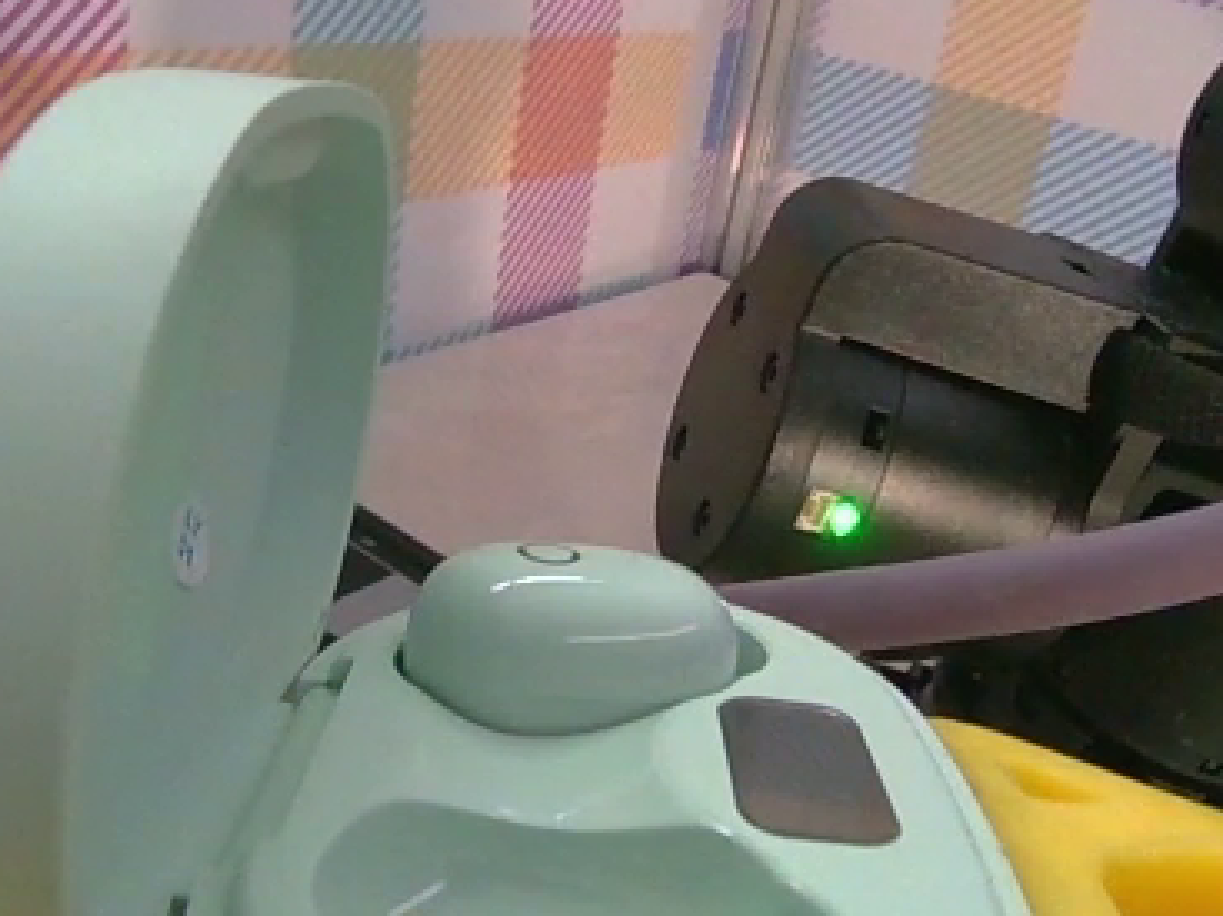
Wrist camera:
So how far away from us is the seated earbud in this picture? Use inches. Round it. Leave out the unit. 3
